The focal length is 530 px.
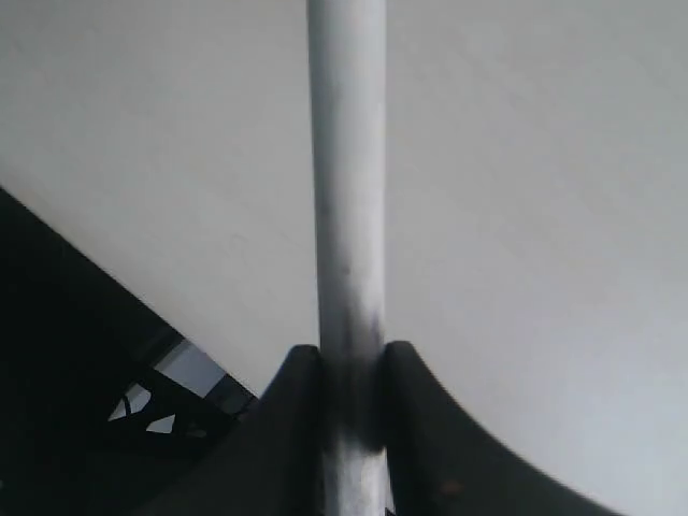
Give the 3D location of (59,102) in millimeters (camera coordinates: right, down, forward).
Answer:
(-135, -65, 256)

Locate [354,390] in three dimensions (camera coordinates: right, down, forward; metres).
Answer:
(0.002, 0.031, 0.107)

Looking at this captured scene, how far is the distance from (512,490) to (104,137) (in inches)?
9.90

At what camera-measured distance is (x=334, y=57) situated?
0.092 meters

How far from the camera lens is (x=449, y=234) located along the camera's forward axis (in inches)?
10.74

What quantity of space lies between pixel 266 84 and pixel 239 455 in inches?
8.25

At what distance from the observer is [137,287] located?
27.6 centimetres

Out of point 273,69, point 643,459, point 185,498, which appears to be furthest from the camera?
point 643,459

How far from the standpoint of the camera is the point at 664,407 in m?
0.297

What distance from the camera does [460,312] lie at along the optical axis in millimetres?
282

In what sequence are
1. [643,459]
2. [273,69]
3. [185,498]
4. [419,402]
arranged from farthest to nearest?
1. [643,459]
2. [273,69]
3. [419,402]
4. [185,498]

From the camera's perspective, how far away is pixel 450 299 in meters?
0.280

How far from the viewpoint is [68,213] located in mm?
268

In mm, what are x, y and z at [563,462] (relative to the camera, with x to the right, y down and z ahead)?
(125, 126, 302)

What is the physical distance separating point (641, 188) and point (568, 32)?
8.6 centimetres

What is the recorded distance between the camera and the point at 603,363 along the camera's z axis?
11.42 inches

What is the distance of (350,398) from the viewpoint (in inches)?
4.23

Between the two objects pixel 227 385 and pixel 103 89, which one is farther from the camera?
pixel 227 385

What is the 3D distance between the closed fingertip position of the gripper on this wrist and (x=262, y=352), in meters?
0.172

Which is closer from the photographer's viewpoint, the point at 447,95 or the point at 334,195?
the point at 334,195

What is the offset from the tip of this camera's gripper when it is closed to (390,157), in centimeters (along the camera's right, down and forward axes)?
(2.2, -7.4, 14.3)

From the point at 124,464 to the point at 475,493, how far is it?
0.311m

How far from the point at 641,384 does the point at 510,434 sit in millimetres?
76

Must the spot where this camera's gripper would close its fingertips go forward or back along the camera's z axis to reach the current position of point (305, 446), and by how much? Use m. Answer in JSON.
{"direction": "back", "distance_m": 0.034}

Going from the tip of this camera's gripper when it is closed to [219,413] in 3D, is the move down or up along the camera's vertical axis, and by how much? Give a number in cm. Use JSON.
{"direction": "down", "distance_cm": 7.5}

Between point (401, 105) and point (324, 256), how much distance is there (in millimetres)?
172
